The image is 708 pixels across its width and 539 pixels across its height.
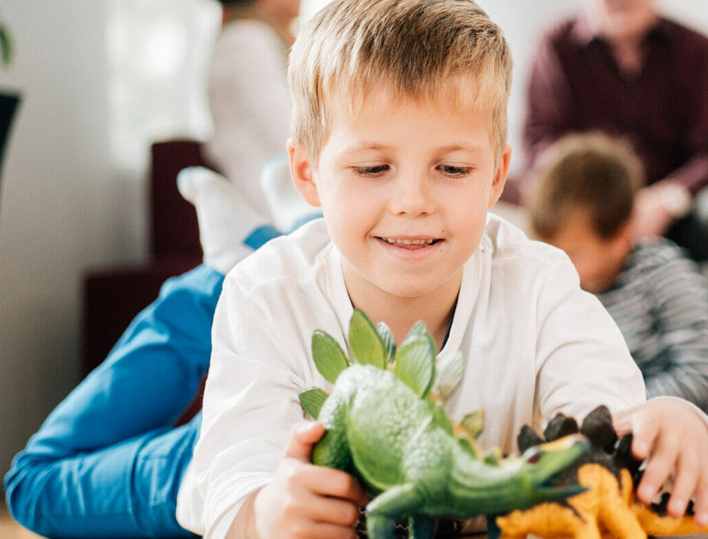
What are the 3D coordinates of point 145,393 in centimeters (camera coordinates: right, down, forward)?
(-26, 15, 137)

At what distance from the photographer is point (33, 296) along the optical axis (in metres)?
2.64

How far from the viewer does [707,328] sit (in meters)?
1.92

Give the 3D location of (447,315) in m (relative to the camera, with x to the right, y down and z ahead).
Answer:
(0.08, 0.04, 0.99)

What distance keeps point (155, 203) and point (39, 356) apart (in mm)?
498

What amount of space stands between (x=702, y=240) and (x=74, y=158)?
1563mm

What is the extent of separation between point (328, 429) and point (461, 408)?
197 millimetres

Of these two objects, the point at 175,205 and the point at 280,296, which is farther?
the point at 175,205

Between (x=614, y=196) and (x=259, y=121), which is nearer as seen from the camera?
(x=614, y=196)

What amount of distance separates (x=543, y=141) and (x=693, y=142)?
1.33 feet

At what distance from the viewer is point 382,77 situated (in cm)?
84

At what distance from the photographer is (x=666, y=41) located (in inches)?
119

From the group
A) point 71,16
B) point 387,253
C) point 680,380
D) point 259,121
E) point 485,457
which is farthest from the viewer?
point 71,16

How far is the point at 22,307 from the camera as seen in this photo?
102 inches

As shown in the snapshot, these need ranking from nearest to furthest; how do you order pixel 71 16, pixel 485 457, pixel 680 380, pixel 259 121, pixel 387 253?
pixel 485 457 → pixel 387 253 → pixel 680 380 → pixel 259 121 → pixel 71 16

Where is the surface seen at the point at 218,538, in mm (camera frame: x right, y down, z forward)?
(-102, 203, 846)

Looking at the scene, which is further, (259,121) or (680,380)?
(259,121)

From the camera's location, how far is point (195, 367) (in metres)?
1.40

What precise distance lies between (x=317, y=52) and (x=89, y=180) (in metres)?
2.09

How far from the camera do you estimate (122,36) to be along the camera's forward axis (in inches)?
120

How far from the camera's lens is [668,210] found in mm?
2593

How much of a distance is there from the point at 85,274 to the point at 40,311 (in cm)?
18

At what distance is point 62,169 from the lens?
277 cm
